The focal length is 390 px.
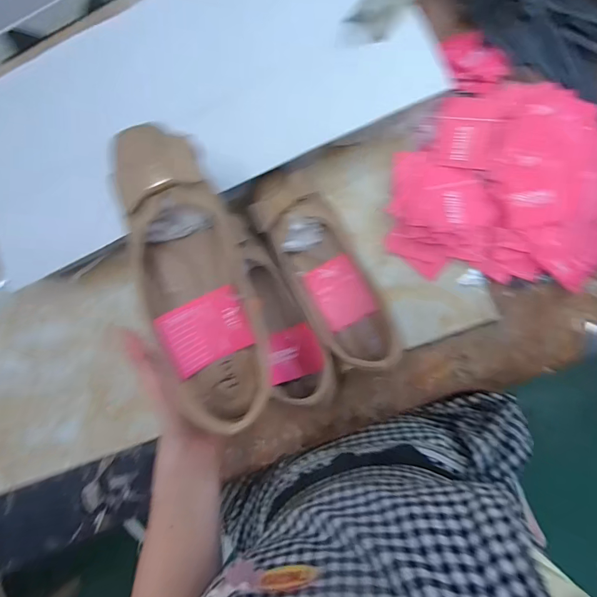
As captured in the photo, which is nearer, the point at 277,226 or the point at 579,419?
the point at 277,226

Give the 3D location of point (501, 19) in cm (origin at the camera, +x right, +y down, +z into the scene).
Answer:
(24.0, -33.1, 43.7)

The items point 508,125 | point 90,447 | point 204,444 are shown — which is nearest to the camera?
point 204,444

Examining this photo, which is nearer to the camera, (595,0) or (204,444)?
(204,444)

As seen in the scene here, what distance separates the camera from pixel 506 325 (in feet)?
1.410

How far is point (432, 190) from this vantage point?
16.74 inches

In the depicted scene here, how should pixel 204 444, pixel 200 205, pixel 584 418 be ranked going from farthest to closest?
pixel 584 418, pixel 204 444, pixel 200 205

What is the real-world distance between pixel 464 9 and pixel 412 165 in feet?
0.697

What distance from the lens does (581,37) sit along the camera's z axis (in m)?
0.424

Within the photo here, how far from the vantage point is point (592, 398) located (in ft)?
3.546

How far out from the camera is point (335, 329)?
45.0 centimetres

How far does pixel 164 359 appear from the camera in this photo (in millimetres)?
311

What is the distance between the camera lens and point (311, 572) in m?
0.279

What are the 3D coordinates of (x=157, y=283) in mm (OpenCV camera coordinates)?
(-118, -14, 324)

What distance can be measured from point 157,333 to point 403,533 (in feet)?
0.749

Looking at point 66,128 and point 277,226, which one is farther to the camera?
point 66,128

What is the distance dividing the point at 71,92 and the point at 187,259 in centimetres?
38.7

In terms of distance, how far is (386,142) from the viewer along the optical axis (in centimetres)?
44.6

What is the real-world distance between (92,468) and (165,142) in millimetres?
438

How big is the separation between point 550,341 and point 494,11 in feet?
1.272

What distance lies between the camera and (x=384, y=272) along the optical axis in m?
0.444

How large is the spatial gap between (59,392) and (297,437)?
32.0 cm

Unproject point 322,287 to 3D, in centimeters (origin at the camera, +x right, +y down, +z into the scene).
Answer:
(2.7, -1.6, 44.8)
